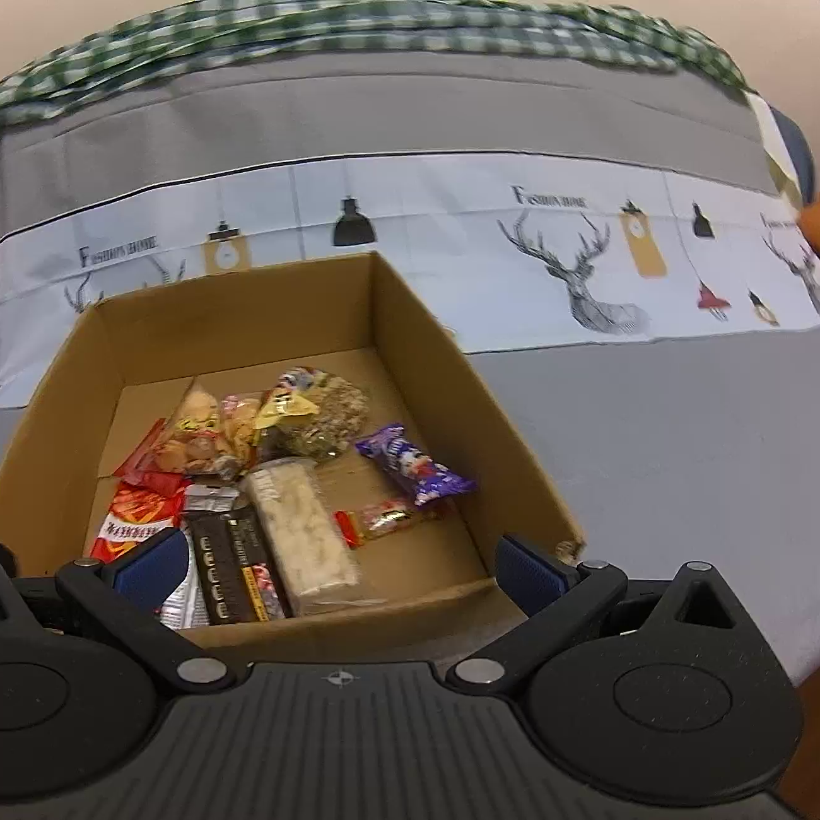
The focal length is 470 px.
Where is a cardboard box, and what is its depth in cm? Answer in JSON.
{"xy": [413, 354], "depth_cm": 34.8}
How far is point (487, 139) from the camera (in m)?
0.550
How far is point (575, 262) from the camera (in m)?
0.571
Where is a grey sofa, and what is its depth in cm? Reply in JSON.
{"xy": [662, 455], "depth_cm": 35.8}
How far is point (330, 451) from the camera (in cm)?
35.2
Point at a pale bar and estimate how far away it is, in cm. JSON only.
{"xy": [306, 527], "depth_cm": 26.7}
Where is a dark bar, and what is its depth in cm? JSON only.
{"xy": [230, 562], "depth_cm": 26.1}
